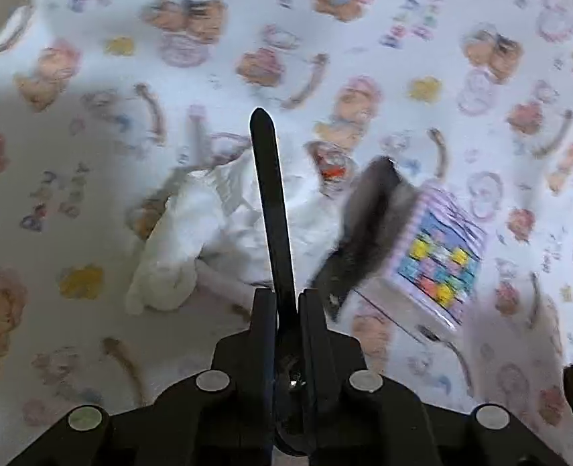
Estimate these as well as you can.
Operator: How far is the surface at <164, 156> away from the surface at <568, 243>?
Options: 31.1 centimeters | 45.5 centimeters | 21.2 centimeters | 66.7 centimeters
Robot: 31.1 centimeters
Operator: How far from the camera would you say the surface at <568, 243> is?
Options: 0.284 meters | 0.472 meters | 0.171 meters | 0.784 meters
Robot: 0.284 meters
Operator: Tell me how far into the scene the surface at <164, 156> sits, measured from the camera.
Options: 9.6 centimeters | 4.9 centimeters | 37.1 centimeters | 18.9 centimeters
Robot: 18.9 centimeters
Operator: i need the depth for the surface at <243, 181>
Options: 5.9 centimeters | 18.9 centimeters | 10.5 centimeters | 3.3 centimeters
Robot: 18.9 centimeters
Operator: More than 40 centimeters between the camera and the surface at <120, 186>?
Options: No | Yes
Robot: No
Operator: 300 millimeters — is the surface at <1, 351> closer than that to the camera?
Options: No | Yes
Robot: Yes
